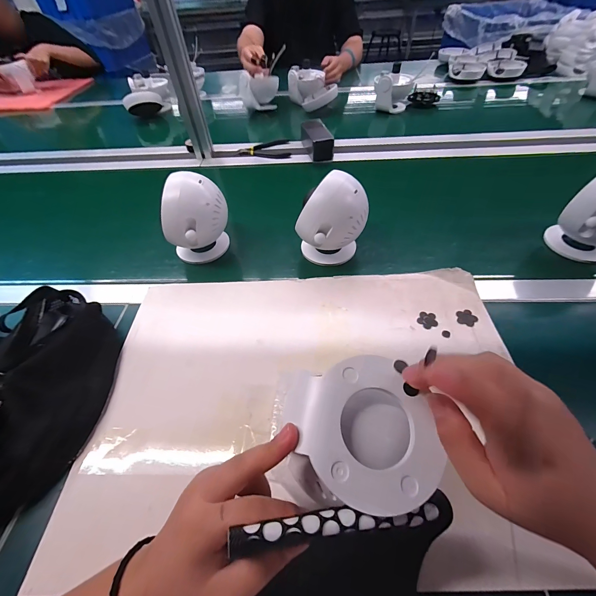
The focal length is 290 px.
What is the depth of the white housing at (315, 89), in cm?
92.7
